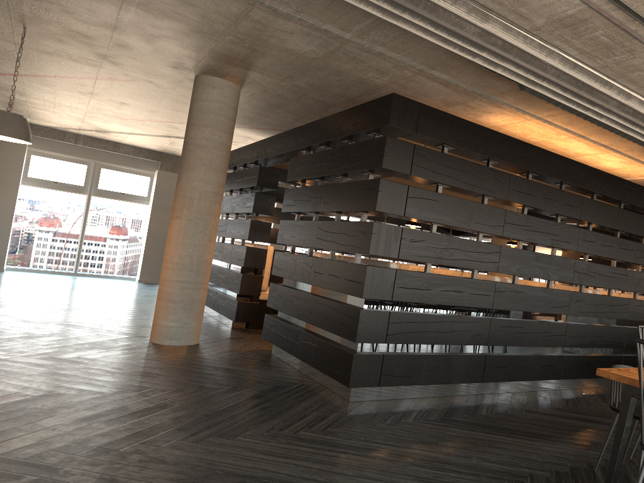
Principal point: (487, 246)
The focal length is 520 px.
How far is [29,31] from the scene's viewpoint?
537 centimetres

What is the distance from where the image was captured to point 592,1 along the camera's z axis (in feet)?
11.1

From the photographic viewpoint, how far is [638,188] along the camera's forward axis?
707cm

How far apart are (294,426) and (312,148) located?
3482 mm

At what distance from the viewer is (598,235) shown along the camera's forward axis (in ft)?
21.6

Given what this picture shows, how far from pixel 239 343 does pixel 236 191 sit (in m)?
3.19

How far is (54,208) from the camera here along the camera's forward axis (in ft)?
37.9

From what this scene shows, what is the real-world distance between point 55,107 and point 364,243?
7.93 metres

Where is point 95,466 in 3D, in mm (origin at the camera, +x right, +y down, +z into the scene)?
(-2033, 1142, 2714)

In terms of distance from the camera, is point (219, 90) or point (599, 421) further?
point (219, 90)

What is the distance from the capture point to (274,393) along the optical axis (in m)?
4.52

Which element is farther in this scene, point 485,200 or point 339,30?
point 485,200

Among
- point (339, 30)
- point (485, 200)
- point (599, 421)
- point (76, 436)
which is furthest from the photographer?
point (485, 200)

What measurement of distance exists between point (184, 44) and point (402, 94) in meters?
2.15

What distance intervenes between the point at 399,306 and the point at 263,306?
12.9 ft

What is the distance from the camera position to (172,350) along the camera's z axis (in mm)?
5622

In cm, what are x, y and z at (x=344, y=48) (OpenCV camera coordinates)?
(-129, -178, 469)

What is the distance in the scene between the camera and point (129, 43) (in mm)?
5327

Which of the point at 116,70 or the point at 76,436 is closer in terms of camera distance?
the point at 76,436

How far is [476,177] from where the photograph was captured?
17.3 ft

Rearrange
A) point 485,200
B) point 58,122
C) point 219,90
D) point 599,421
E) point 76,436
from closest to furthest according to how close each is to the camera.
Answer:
point 76,436 < point 599,421 < point 485,200 < point 219,90 < point 58,122

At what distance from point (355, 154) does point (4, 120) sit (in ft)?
11.2

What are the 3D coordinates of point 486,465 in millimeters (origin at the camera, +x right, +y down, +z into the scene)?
(-5, 1458, 3493)
